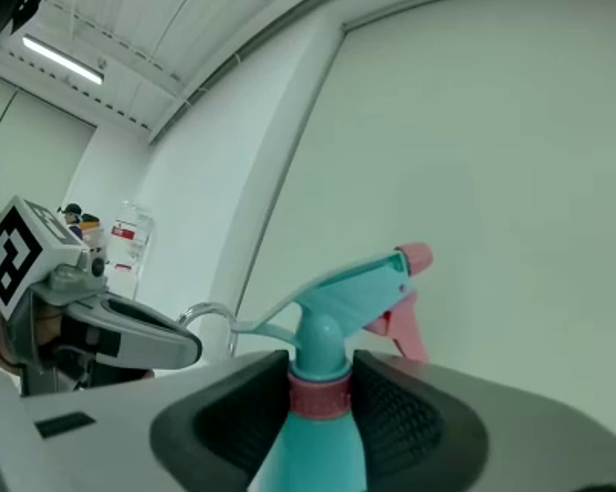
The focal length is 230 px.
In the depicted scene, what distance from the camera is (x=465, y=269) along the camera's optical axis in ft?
1.397

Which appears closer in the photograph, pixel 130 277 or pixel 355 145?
pixel 355 145

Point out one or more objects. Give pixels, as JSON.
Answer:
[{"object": "bottle", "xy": [304, 474]}]

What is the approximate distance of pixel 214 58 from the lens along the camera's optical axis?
5.213 ft

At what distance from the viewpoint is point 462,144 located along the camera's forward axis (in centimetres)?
49.2

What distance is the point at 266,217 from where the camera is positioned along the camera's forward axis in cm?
81.5

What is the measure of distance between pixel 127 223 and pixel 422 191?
5.411 feet

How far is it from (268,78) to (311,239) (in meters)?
0.876

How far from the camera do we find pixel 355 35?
0.970 metres

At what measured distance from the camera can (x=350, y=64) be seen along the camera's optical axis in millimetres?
893

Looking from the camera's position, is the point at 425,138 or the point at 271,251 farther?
the point at 271,251

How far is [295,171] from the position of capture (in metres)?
0.839

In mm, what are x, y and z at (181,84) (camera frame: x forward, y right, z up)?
(2215, -1524, 1868)

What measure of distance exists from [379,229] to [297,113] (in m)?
0.619

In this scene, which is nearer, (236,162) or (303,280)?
(303,280)

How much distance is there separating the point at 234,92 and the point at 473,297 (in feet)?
5.370

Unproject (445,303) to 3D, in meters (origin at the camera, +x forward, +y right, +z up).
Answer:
(0.434, 0.289, -0.124)

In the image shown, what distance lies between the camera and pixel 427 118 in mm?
576
